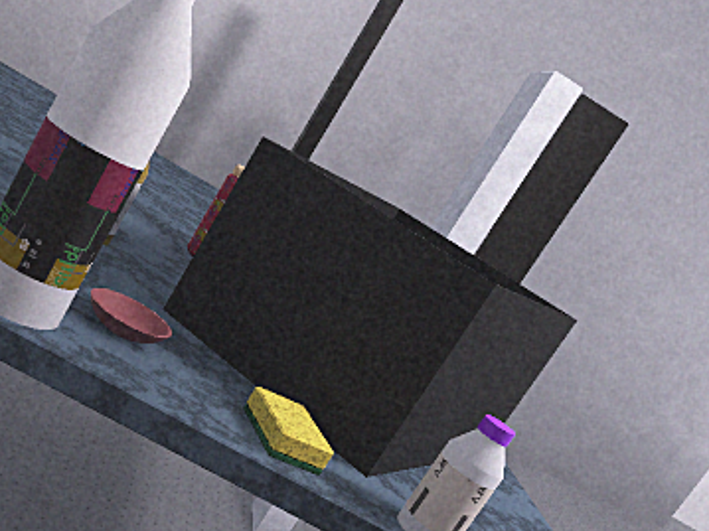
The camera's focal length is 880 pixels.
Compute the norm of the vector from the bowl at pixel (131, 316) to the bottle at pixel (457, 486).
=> The direct distance between the bowl at pixel (131, 316) and the bottle at pixel (457, 486) works out to 35.0 cm.
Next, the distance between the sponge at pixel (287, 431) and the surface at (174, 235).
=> The actual distance between the sponge at pixel (287, 431) and the surface at (174, 235) is close to 69.6 cm.
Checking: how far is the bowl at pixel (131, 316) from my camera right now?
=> In camera coordinates, the bowl at pixel (131, 316) has a depth of 84.8 cm.
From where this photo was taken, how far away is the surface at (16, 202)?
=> From the viewpoint of this photo, the surface at (16, 202) is 67.6 cm away.
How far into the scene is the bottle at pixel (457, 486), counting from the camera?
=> In camera coordinates, the bottle at pixel (457, 486) has a depth of 75.6 cm.
